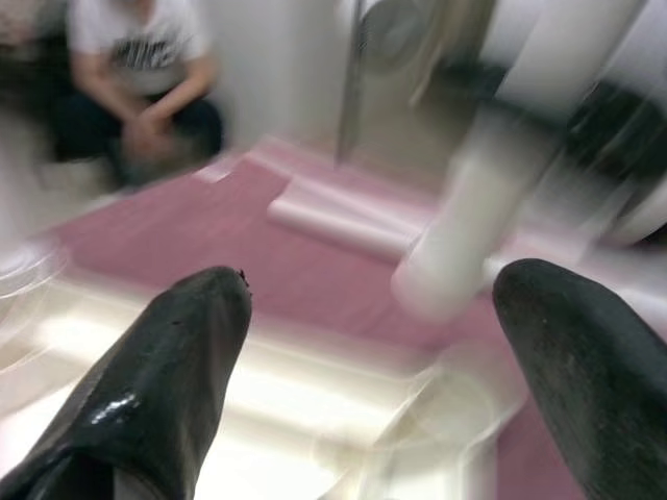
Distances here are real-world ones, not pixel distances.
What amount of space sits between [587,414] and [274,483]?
0.835 feet

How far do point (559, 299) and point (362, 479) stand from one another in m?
0.25

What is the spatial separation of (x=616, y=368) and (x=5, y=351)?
41.0cm

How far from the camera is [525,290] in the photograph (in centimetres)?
8.8

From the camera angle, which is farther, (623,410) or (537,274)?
(537,274)

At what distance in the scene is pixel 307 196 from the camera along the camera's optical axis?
61.0cm

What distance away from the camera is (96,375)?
6.2cm

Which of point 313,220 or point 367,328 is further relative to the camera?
point 313,220

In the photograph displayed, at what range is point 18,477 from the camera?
58 mm

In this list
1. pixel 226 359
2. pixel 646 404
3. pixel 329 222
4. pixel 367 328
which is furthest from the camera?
pixel 329 222

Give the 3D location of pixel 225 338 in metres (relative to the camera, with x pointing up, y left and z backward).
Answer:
(-0.017, 0.022, -0.083)

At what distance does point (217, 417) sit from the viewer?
7.8cm

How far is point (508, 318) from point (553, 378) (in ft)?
0.07

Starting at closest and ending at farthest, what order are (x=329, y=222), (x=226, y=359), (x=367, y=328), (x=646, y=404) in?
1. (x=646, y=404)
2. (x=226, y=359)
3. (x=367, y=328)
4. (x=329, y=222)

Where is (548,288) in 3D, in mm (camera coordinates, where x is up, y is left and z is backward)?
(-7, -40, -80)

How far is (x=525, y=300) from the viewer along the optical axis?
88 mm

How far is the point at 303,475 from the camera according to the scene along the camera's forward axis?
10.93 inches

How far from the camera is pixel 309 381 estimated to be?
33.8cm

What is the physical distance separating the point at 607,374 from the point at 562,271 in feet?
0.08

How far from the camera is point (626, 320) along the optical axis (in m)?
0.07

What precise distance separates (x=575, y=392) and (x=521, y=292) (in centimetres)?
2.4

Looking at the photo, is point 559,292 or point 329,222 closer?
point 559,292

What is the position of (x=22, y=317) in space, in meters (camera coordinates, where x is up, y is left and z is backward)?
(-0.053, 0.264, -0.351)
